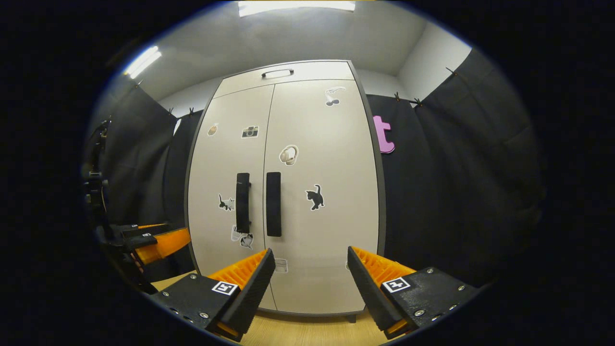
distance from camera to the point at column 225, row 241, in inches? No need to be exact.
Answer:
Approximately 12 in.
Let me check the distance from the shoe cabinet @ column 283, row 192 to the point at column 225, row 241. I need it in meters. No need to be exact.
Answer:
Looks like 0.21 m.
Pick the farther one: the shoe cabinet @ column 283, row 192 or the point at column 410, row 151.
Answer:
The farther one is the point at column 410, row 151.
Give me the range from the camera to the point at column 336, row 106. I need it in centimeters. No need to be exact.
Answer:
Approximately 36 cm.
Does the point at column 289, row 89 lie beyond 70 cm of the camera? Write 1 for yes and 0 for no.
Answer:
0
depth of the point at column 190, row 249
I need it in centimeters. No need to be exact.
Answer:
Somewhere near 29 cm.
